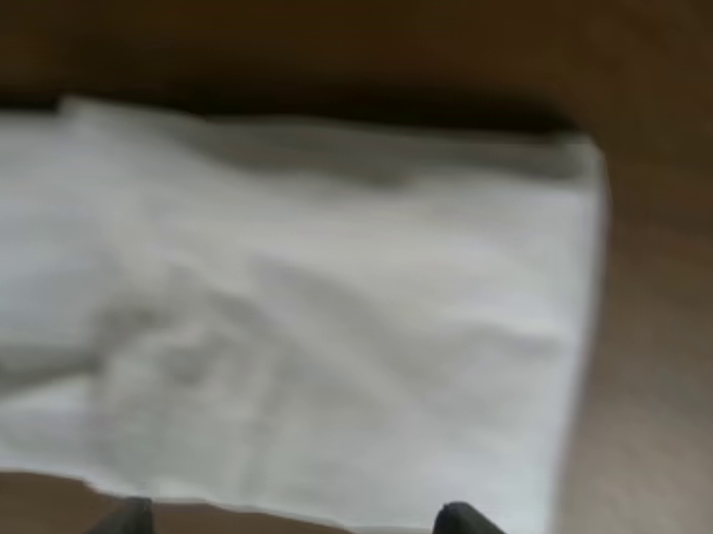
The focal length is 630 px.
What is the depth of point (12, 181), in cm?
23.9
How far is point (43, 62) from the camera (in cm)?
22.9
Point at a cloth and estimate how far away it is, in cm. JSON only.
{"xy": [248, 315], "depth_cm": 24.3}
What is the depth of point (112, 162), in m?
0.233
